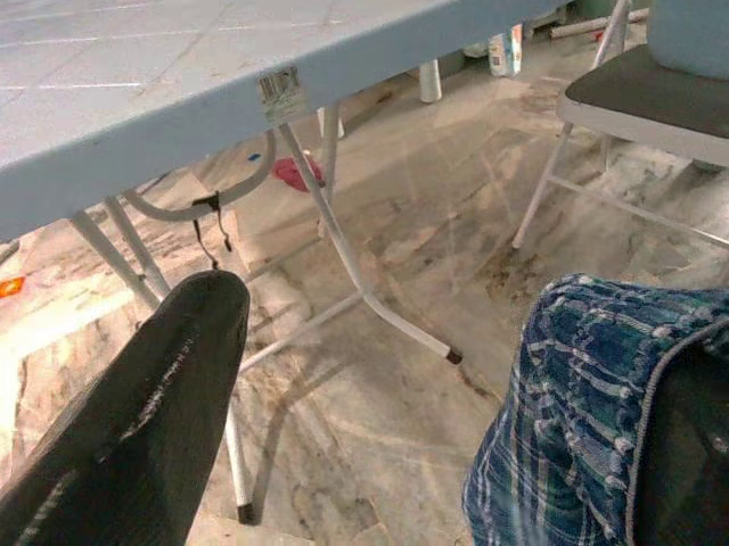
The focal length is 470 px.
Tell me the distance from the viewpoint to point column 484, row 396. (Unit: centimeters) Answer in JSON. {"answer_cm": 91}
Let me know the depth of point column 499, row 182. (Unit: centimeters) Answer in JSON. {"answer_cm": 137}
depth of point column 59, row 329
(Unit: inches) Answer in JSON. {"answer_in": 47}
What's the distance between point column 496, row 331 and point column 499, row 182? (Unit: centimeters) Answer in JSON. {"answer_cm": 55}
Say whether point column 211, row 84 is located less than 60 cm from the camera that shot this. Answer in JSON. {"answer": true}
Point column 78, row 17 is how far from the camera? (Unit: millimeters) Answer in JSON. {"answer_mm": 532}
